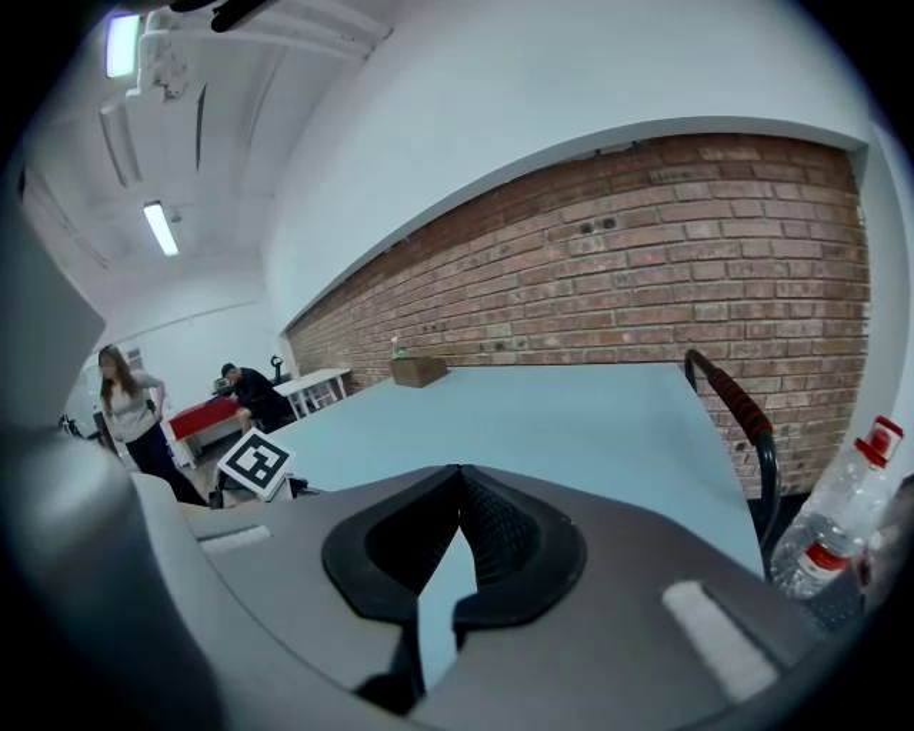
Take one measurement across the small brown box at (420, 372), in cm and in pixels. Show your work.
True size ≈ 23.3 cm
Edges: (392, 372), (446, 372)
Size in the image = 446 - 392 = 54 px
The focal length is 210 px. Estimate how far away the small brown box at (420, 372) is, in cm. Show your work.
Distance from the camera = focal length × true size / size in the image = 210 × 23.3 / 54 = 90.6 cm
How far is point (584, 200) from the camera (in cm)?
51.4
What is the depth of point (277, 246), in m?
1.971
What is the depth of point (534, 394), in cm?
56.8
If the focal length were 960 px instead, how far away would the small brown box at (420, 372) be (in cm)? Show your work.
Distance from the camera = focal length × true size / size in the image = 960 × 23.3 / 54 = 414.2 cm
